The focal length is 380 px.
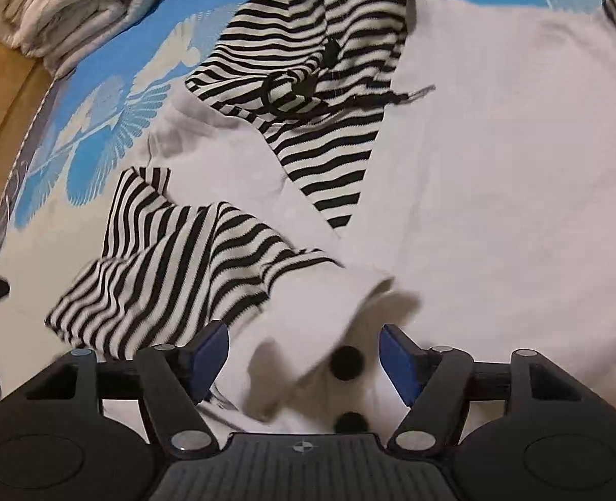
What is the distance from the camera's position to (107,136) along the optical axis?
0.520m

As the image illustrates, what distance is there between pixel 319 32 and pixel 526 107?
22.0 cm

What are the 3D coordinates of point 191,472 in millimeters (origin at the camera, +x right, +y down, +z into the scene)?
(-18, 34, 49)

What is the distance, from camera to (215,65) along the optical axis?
33.8 cm

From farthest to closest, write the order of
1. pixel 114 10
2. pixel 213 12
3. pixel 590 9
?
pixel 114 10, pixel 213 12, pixel 590 9

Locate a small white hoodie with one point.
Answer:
[536,153]

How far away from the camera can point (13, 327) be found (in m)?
0.509

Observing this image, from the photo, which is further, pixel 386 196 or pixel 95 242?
pixel 95 242

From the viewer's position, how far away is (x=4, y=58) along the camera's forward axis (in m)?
0.773

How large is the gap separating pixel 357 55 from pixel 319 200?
125mm

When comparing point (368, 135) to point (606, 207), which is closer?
point (606, 207)

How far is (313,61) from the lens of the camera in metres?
0.297

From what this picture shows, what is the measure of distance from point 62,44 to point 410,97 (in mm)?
1026

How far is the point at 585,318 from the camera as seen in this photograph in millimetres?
148

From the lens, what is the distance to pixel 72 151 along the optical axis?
1.944 feet

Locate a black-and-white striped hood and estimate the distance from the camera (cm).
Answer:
(334, 1), 28.4 cm

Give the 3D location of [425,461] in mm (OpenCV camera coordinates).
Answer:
(19, 35, 54)

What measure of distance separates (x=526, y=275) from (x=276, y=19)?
353mm

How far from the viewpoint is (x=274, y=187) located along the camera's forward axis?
290mm
